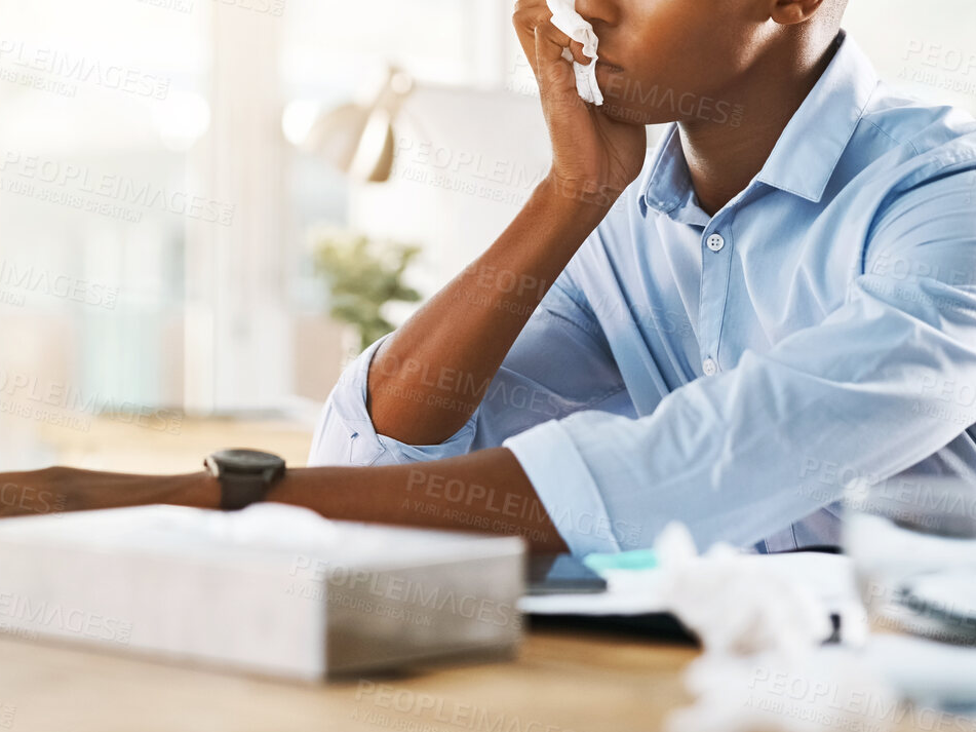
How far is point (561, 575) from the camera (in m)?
0.86
